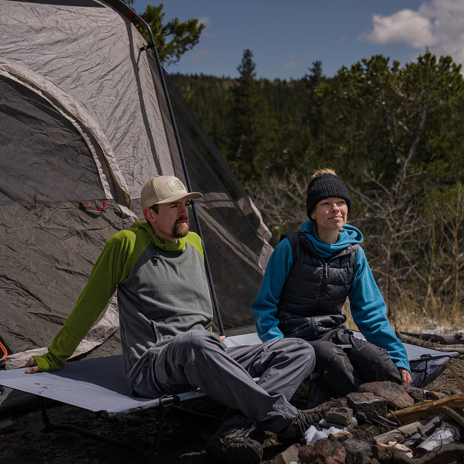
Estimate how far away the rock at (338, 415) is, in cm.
213.5
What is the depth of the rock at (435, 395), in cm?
227.3
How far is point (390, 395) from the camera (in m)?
2.25
